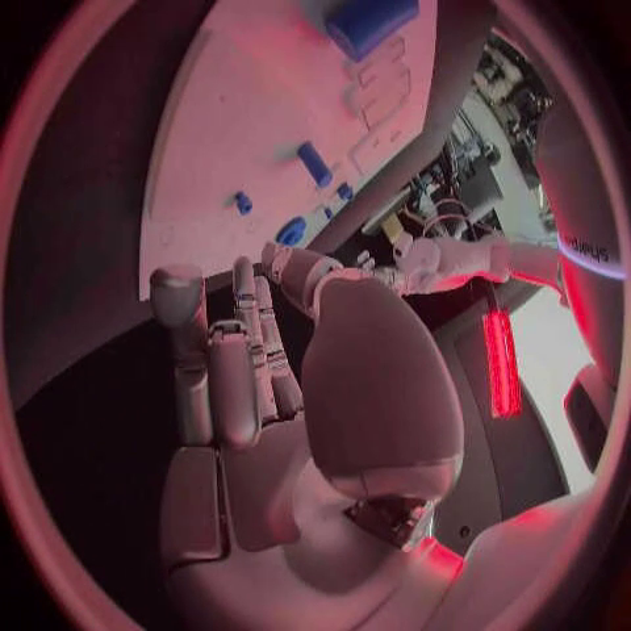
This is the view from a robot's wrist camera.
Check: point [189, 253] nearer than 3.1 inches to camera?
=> No.
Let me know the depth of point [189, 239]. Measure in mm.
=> Around 146 millimeters.
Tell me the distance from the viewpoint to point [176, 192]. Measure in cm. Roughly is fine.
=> Around 10 centimeters.
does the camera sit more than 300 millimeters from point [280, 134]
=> No.
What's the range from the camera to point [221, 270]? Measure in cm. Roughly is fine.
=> Around 25 centimeters.
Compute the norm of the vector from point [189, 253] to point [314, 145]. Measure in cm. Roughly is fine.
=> Around 16 centimeters.
